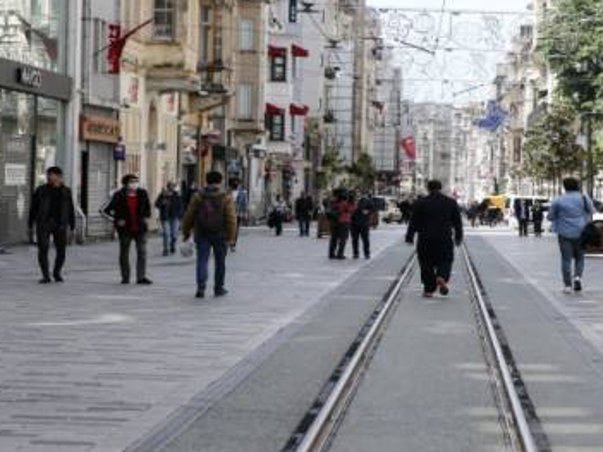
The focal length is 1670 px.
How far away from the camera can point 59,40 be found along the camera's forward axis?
130ft

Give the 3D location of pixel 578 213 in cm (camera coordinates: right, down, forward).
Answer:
(399, -17, 2389)

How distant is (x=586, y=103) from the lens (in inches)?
3003

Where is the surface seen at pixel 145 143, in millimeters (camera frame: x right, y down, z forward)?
(-4662, -2463, 50029)

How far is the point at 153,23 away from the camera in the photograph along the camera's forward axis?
164 feet

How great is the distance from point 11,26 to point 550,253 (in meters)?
14.9

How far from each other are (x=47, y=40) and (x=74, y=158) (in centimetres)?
339

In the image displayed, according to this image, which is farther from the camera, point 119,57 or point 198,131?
point 198,131

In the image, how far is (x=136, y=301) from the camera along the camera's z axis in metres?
20.7

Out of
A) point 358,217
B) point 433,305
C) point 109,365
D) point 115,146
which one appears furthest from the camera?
point 115,146

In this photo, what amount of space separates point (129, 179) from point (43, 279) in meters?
2.06

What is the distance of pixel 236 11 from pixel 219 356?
5387 cm

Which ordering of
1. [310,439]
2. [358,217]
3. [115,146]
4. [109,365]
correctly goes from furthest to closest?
[115,146] → [358,217] → [109,365] → [310,439]

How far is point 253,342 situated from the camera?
15.5 m

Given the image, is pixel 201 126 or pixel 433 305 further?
pixel 201 126

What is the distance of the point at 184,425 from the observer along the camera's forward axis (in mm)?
9978

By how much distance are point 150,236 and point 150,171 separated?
3.30 meters

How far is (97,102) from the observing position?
42761mm

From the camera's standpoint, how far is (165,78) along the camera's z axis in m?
49.7

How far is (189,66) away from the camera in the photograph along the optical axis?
166 feet

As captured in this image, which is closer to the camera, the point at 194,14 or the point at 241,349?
the point at 241,349

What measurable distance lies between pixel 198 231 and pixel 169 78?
28.2 metres

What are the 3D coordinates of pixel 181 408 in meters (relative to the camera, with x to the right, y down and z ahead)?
(-0.77, 1.17, 10.81)
